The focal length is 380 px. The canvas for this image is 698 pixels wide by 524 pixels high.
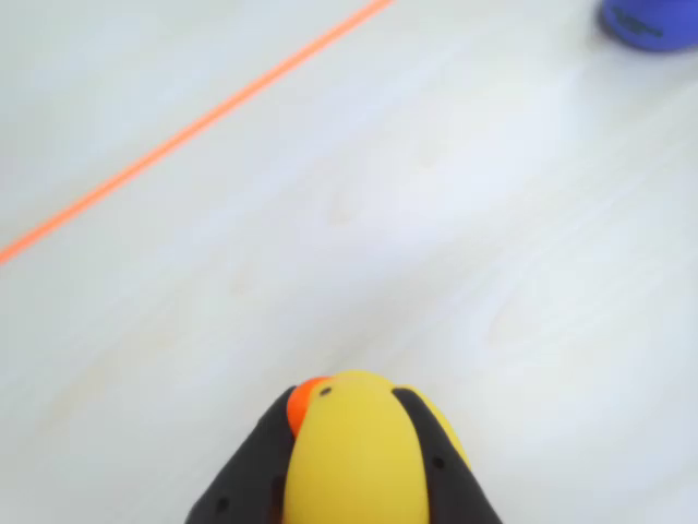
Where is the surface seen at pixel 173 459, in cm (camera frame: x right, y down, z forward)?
(-5.9, 7.0, 15.4)

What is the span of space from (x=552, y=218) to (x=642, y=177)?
0.151 feet

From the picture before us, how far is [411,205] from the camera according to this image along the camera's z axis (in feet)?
0.602

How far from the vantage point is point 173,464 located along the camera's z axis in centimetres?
15.3

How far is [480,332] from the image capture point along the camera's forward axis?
0.152 metres

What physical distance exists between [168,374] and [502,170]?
0.603 ft

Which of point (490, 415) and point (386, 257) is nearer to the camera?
point (490, 415)

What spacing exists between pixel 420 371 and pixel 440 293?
35 millimetres

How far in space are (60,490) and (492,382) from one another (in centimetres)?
18.4

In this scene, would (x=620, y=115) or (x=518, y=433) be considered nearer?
(x=518, y=433)

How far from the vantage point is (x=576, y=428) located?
129 millimetres

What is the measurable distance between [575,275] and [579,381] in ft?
0.144

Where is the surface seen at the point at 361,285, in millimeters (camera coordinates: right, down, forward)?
(20, -1, 172)

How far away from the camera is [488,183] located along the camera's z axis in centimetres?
18.1

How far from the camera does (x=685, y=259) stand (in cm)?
14.8

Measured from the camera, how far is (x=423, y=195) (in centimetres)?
18.5

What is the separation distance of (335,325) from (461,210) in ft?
0.265

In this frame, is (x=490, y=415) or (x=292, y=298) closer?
(x=490, y=415)

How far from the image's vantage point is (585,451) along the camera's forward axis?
0.126 m

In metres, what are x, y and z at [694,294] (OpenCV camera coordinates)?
(0.142, 0.003, 0.140)

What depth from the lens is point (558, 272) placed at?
0.156 m
